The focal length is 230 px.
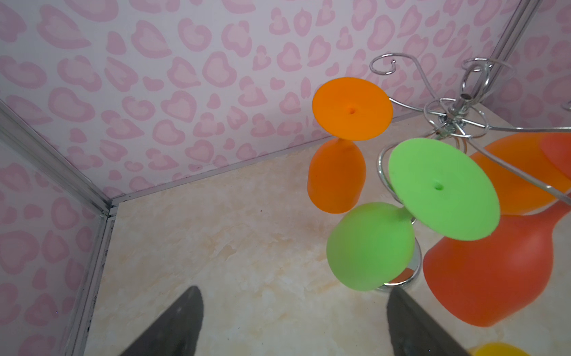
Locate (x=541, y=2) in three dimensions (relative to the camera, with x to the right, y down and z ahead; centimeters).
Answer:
(64.8, -41.5, 54.2)

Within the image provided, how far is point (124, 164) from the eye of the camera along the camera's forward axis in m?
0.59

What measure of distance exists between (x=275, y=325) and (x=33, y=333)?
437 millimetres

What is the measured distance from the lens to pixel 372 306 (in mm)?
412

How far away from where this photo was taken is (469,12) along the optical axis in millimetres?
550

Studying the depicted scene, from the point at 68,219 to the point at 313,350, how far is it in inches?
23.82

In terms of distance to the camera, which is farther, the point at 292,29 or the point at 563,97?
the point at 563,97

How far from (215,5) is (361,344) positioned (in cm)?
61.4

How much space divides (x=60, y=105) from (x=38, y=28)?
0.442 feet

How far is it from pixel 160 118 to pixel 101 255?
329mm

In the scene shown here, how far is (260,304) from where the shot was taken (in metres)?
0.44

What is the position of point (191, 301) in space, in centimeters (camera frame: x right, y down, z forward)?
(-3.5, 4.3, 8.8)

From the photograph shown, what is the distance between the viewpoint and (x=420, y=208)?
0.464 ft

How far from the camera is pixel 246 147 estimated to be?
0.66 m

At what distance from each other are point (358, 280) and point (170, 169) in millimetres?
573

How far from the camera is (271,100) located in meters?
0.58

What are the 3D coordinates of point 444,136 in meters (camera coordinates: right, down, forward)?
(0.158, -0.039, 0.220)

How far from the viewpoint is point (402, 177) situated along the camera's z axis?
0.505 feet

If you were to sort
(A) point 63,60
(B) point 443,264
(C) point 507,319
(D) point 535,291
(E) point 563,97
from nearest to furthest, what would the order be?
(D) point 535,291
(B) point 443,264
(C) point 507,319
(A) point 63,60
(E) point 563,97

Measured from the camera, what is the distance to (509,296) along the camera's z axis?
0.629ft

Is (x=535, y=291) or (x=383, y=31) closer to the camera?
(x=535, y=291)

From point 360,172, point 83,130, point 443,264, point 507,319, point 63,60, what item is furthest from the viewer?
point 83,130

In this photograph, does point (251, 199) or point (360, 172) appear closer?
point (360, 172)
